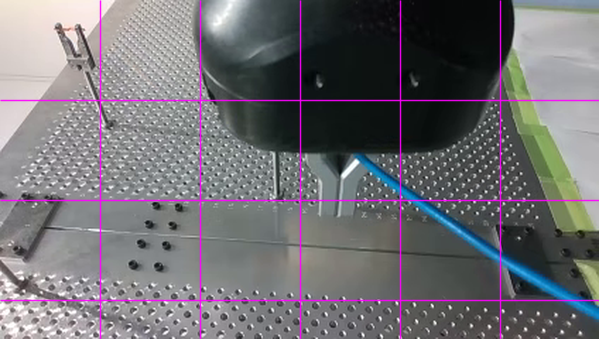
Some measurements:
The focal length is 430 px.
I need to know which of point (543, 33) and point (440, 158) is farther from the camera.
Between point (543, 33) and point (440, 158), the object deeper in the scene is point (543, 33).
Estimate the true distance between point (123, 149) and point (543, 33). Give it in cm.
As the crow flies, point (123, 149) to point (543, 33) is 87.2 cm.
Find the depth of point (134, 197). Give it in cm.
Looking through the camera, point (134, 197) is about 58.5 cm away.
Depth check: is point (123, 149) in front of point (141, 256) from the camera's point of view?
No.
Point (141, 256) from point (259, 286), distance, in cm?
The distance from point (141, 256) to point (259, 286) is 14.9 cm.
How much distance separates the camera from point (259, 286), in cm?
The z-distance from the camera to point (259, 286) is 50.0 cm.
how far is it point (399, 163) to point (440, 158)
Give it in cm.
distance from point (399, 163) to point (440, 158) is roughly 6.5 cm
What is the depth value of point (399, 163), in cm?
The z-distance from the camera to point (399, 163) is 64.1 cm.
